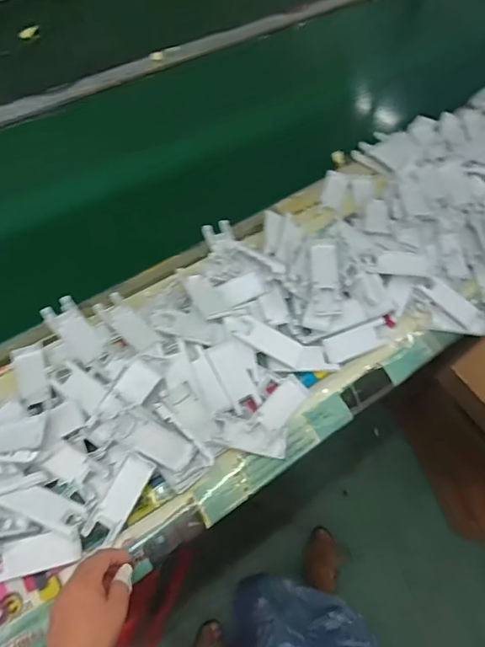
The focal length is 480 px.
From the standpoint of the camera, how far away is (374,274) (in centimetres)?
69.9

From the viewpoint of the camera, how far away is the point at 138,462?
568 millimetres

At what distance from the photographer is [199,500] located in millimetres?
587

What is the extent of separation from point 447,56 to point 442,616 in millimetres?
1445

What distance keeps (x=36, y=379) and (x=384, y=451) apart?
39.58 inches

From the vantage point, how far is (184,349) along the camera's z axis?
630mm

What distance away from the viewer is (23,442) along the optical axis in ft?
1.768

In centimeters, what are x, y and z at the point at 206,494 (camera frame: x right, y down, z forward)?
(-4.4, 21.2, 59.3)

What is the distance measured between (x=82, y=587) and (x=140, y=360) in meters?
0.244

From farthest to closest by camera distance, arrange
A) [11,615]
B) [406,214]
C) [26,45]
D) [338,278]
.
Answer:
1. [26,45]
2. [406,214]
3. [338,278]
4. [11,615]

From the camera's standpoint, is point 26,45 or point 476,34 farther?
point 476,34

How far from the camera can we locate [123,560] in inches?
20.09

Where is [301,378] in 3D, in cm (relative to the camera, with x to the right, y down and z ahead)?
(8.2, 7.8, 67.2)

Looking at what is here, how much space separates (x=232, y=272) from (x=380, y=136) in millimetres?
423

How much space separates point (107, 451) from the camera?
58.4 centimetres

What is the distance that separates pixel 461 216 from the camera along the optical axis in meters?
0.781

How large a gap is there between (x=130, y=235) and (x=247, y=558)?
0.906 metres

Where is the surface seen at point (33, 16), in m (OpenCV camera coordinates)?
(-0.425, -0.624, 0.969)

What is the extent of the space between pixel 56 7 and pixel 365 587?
1.517 m

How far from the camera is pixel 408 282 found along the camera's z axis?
2.396 ft

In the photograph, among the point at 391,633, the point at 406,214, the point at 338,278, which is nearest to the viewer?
the point at 338,278

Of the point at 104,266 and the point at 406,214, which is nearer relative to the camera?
the point at 406,214

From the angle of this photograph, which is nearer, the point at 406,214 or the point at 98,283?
the point at 406,214
